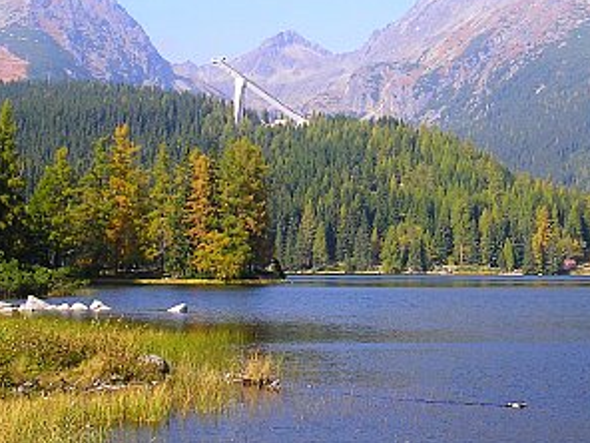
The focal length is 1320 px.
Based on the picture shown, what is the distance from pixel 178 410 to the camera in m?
32.0

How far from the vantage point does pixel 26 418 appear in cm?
2675

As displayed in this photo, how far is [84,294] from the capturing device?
78844mm

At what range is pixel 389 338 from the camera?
5449 cm

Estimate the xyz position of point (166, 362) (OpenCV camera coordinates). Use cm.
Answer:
(-361, 395, 3718)

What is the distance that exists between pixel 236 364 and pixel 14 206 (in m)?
41.5

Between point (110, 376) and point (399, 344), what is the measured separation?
1893cm

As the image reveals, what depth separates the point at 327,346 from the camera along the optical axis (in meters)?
49.6

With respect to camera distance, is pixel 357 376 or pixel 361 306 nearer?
pixel 357 376

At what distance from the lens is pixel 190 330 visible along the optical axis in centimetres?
5208

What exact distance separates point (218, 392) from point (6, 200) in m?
45.5

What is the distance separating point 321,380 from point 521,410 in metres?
6.96

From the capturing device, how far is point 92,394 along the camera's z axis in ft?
105

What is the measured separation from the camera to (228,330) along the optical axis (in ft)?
179

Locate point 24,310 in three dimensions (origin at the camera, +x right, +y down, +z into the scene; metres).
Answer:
(-11.13, 3.65, 54.39)

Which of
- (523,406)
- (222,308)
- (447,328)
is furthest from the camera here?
(222,308)

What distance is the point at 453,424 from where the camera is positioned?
102ft

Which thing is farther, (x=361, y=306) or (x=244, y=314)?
(x=361, y=306)

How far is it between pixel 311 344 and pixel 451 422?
18837 mm

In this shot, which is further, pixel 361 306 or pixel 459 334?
pixel 361 306

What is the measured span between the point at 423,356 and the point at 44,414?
20.9 meters

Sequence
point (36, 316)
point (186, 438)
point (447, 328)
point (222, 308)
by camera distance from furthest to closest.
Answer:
point (222, 308), point (447, 328), point (36, 316), point (186, 438)

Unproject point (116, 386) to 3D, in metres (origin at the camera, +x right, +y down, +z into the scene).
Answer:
(-4.60, 4.24, 34.16)
